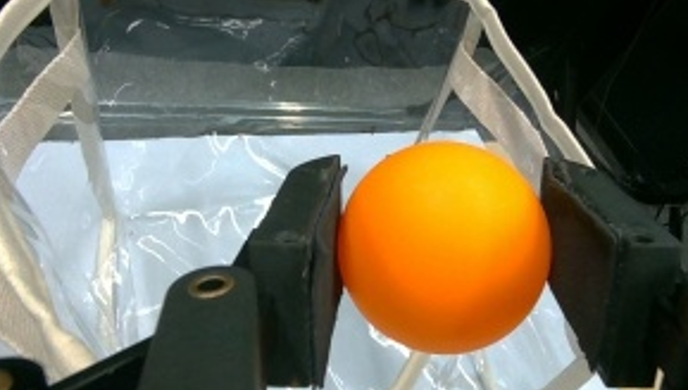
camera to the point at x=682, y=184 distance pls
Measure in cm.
143.1
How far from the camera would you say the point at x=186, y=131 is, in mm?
437
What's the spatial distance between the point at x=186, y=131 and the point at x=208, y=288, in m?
0.386
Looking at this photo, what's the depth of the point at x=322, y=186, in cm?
9.2
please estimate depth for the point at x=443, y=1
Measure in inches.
12.1
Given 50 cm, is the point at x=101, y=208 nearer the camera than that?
Yep.
